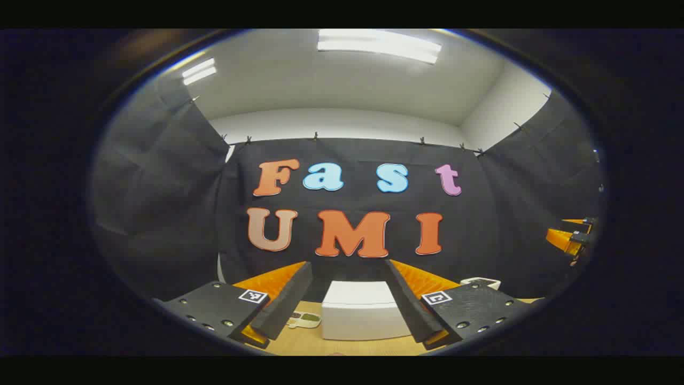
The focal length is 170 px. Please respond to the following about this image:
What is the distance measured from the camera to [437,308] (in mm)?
52

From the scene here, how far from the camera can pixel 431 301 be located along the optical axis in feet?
0.20

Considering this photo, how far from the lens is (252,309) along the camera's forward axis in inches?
2.08
